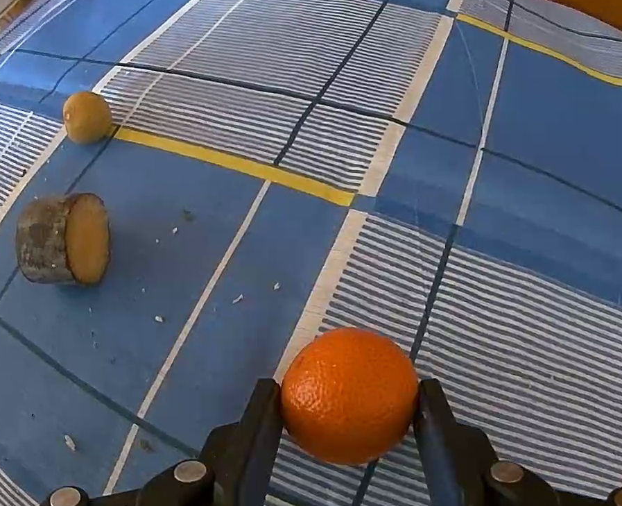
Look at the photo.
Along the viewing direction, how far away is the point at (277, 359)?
5.4in
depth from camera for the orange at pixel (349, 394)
4.0in
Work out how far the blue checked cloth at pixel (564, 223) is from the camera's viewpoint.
6.1in
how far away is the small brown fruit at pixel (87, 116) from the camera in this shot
7.2in
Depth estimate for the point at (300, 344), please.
5.5in
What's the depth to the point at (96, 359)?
5.6in
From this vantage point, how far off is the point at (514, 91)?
7.6in
